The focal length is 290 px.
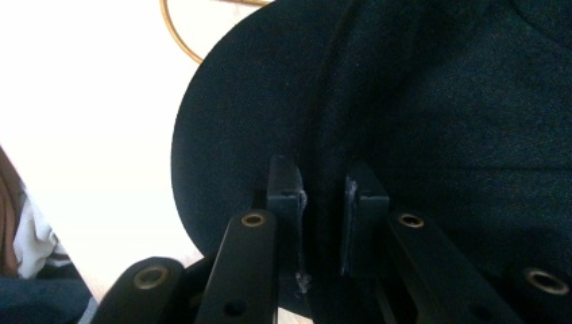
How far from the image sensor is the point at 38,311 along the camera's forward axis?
1.213ft

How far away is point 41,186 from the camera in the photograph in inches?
11.28

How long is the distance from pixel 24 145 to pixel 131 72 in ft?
0.403

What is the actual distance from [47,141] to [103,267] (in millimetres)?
138

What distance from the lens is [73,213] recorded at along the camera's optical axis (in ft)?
0.960

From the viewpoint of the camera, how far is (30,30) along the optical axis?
27.9 centimetres

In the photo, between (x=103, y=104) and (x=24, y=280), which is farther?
(x=24, y=280)

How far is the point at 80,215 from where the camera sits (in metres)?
0.294

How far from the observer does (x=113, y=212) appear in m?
0.299

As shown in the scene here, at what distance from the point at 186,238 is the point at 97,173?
0.111 meters

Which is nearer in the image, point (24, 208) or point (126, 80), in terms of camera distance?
point (126, 80)

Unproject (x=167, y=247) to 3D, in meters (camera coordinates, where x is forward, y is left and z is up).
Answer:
(0.309, 0.124, -0.091)

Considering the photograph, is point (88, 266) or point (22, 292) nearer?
point (88, 266)

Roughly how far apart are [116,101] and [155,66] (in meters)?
0.053

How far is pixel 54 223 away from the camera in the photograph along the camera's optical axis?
0.290 metres

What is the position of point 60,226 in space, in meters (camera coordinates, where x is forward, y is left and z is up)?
(0.291, 0.226, -0.065)

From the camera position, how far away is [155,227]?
306 millimetres

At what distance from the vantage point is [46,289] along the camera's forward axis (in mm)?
370

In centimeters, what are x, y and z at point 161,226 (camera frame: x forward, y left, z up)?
(30.7, 13.0, -6.8)

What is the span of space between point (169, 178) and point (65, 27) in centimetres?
17.7

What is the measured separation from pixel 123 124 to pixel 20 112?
9.2cm
